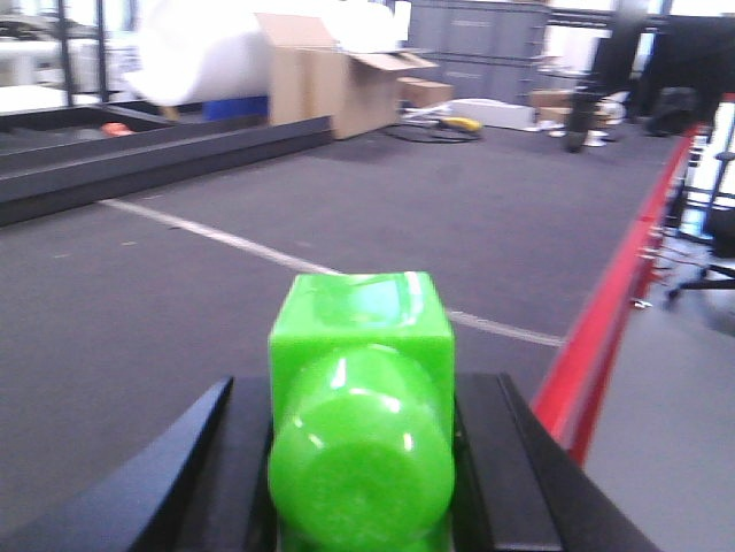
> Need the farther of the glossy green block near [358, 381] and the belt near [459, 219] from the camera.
belt
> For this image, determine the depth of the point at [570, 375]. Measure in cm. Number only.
66.4
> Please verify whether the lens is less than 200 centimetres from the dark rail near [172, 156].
Yes.
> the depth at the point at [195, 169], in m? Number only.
1.307
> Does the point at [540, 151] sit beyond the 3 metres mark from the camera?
No.
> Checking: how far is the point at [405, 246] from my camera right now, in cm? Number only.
98.7
